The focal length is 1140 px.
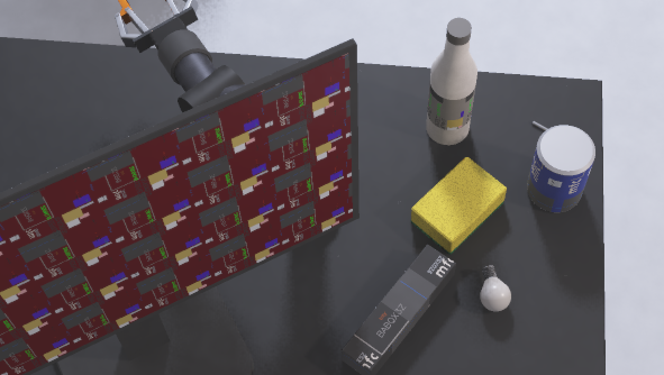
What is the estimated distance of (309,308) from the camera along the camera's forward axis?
1.464 metres

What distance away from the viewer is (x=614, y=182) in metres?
2.263

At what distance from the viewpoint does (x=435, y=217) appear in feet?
4.843

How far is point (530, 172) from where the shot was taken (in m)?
1.497

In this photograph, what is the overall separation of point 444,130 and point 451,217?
134 millimetres

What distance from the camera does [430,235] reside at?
149.4 centimetres

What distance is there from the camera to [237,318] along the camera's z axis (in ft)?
4.790

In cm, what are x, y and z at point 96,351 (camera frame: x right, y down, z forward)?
(-29.6, 20.6, 143.3)

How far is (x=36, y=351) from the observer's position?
126.3 centimetres

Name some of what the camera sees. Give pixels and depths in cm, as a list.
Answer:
- bulb (494, 291): 142.6 cm
- can (561, 168): 142.6 cm
- box (398, 312): 141.8 cm
- bottle (452, 87): 145.0 cm

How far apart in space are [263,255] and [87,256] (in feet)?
0.837

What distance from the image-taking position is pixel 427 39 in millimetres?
2440

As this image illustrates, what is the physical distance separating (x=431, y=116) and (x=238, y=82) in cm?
30.9

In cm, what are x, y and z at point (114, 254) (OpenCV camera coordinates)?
(-22.3, 6.8, 117.0)
